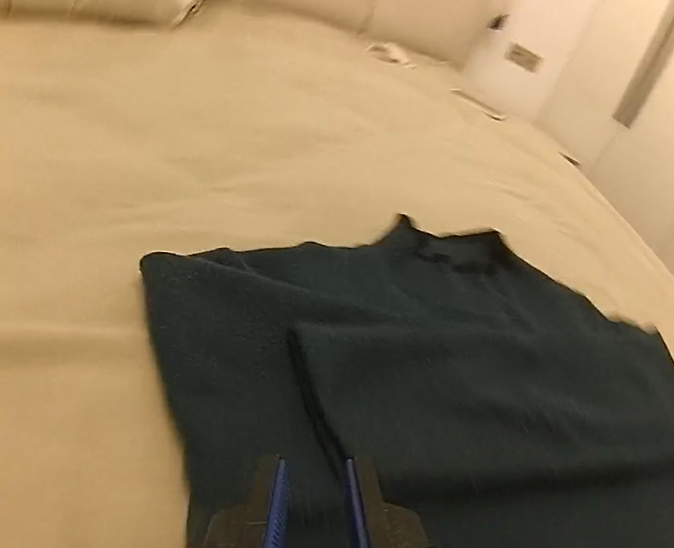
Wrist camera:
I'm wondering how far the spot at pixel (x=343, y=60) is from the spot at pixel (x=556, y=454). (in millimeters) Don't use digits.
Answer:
one thousand sixty-five millimetres
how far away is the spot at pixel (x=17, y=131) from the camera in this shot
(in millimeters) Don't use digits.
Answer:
three hundred eighty-seven millimetres
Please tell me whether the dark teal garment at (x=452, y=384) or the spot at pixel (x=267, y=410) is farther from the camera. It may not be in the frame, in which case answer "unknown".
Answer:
the dark teal garment at (x=452, y=384)
